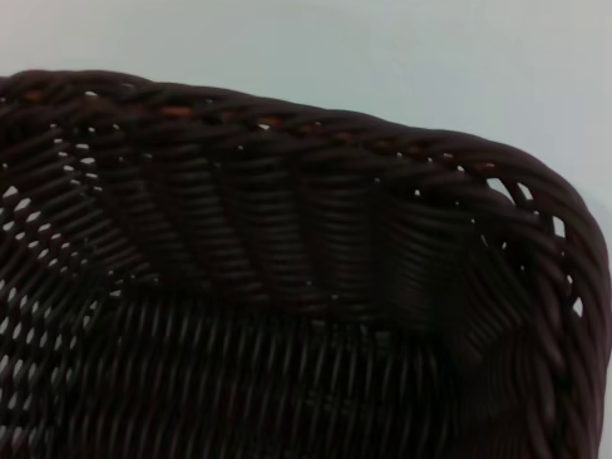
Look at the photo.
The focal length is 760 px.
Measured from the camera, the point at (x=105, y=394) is 11in away.
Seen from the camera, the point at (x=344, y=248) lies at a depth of 9in.
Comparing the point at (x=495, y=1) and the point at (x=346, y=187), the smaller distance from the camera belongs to the point at (x=346, y=187).
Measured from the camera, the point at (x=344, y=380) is 10in away.
